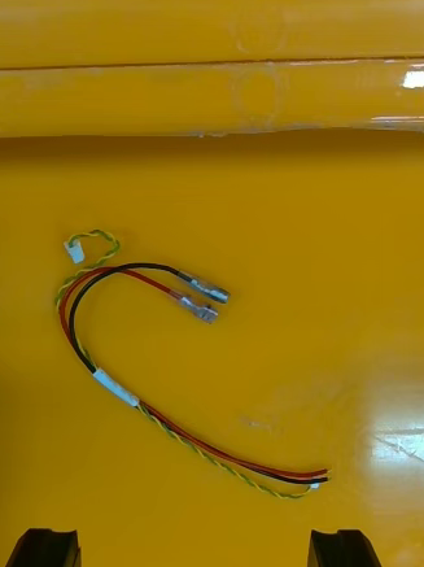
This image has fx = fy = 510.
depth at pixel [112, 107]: 0.122 m
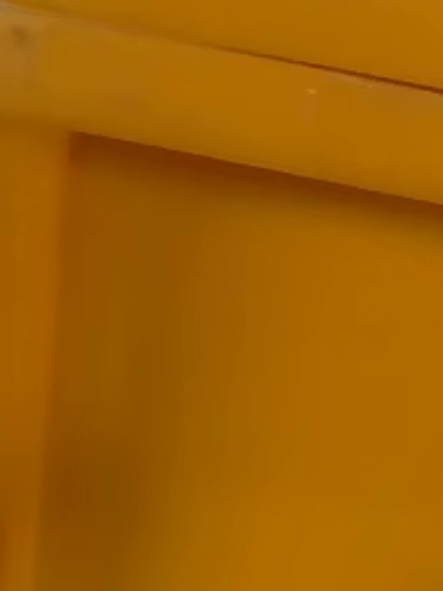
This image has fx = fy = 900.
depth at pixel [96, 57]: 0.131 m
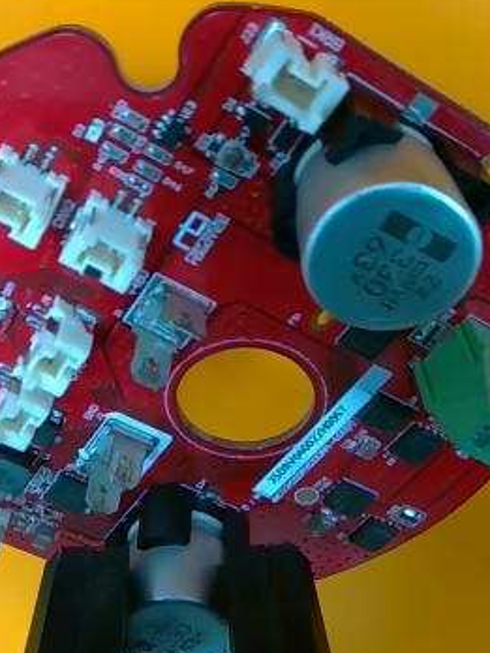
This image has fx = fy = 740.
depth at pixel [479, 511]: 0.166 m
